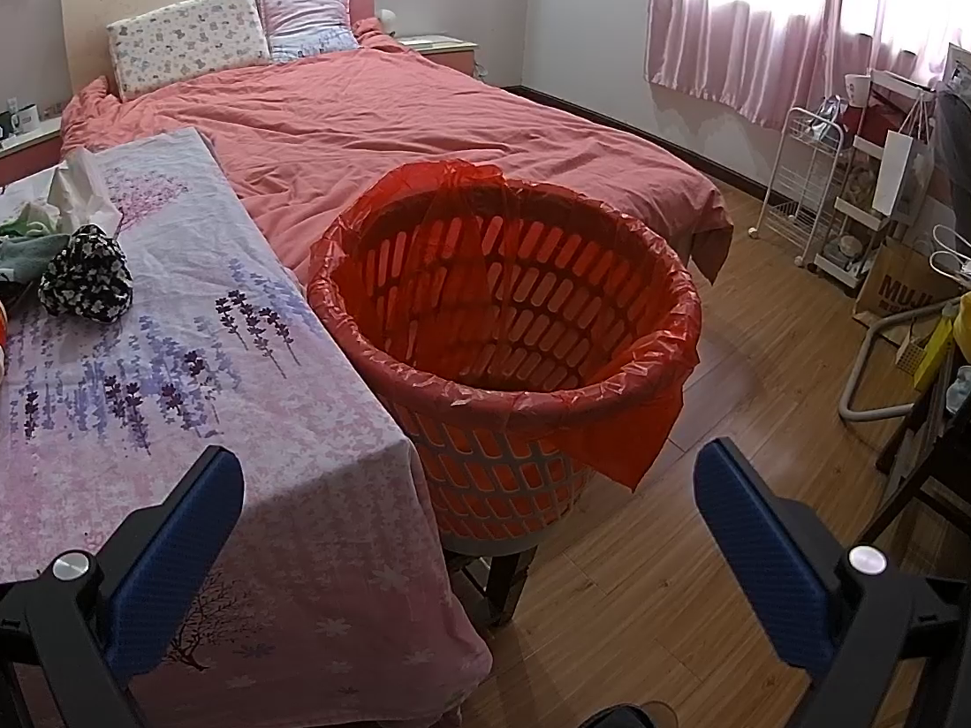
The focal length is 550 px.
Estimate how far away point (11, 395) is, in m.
0.23
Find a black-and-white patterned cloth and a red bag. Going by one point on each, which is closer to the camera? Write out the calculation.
Black-and-white patterned cloth: pixel (87, 275), depth ≈ 28.0 cm
Red bag: pixel (508, 328), depth ≈ 55.0 cm
Depths: 28.0 < 55.0
Closer: black-and-white patterned cloth
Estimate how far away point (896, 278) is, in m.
1.37
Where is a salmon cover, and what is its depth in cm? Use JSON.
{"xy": [421, 141], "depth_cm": 125.3}
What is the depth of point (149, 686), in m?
0.18
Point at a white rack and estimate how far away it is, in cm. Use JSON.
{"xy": [812, 176], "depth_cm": 192.5}
